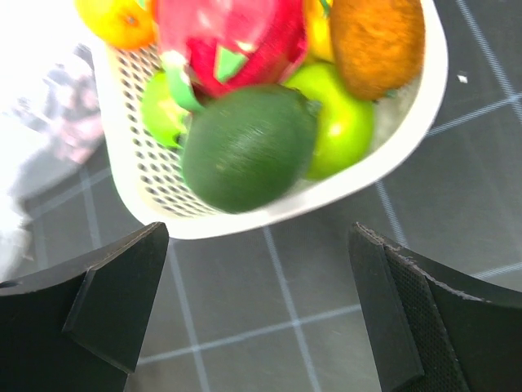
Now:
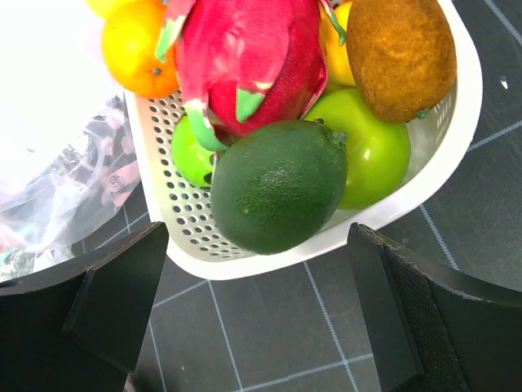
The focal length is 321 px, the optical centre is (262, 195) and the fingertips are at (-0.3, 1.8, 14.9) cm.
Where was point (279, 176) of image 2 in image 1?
[255, 135]
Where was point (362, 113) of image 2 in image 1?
[335, 88]
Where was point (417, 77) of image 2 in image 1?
[391, 57]
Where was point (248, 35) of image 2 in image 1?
out of view
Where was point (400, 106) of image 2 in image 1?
[372, 83]
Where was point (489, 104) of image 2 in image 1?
[447, 95]
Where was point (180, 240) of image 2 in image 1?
[145, 198]
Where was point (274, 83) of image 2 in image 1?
[256, 46]
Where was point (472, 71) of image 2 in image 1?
[438, 59]
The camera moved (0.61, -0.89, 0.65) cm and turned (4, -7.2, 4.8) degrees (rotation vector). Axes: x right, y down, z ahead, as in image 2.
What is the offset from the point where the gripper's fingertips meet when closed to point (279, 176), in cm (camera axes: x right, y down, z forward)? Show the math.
Same point in image 1: (255, 135)
Lens distortion: small
Without the rotation = (255, 135) rotated by (-4, 7.2, -4.8) degrees = (291, 157)
Disparity in y = 157 - 176 = -19 px
Pixels from centre = 157 - 195 = -38 px
Depth = (focal length * move down - pixels from centre * move ahead) / disparity = (321 * (-0.89) - (-38) * 0.65) / (-19) = (-285.69 - (-24.7)) / (-19) = -260.99 / (-19) = 13.7 cm
Right of the camera = (x - centre x) * depth / focal length = (279 - 262) * 13.7 / 321 = 0.7 cm
Down from the camera = (y - centre y) * depth / focal length = (176 - 195) * 13.7 / 321 = -0.8 cm
Offset = (right, down, depth) - fingertips = (0.7, -0.8, 13.7) - (-0.3, 1.8, 14.9) = (1.0, -2.6, -1.2) cm
Between the fingers? no
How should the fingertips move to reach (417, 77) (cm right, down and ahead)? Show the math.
Same point in image 1: (391, 57)
Lens distortion: small, but the shift is too small to rely on once the turn is undone
Depth by eye ~ 14.0 cm
Right of the camera = (x - centre x) * depth / focal length = (417 - 262) * 14.0 / 321 = 6.8 cm
Down from the camera = (y - centre y) * depth / focal length = (77 - 195) * 14.0 / 321 = -5.1 cm
Offset = (right, down, depth) - fingertips = (6.8, -5.1, 14.0) - (-0.3, 1.8, 14.9) = (7.1, -6.9, -0.9) cm
Between the fingers? no
